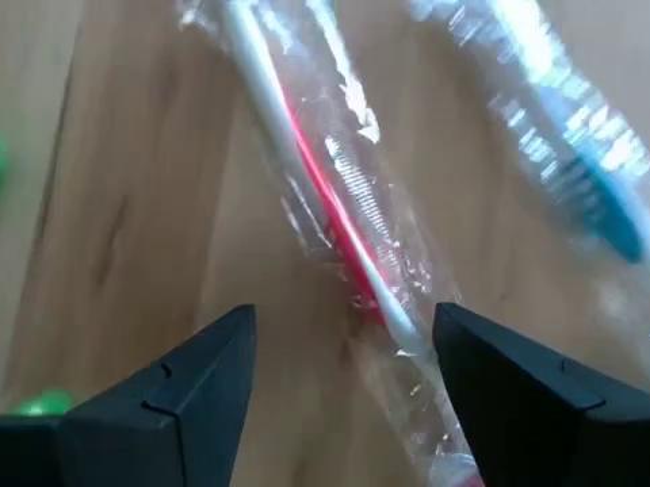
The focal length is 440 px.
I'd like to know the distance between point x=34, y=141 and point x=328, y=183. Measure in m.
0.075 m
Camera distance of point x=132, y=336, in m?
0.107 m
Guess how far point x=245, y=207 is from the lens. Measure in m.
0.112 m
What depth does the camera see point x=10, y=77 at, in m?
0.108 m
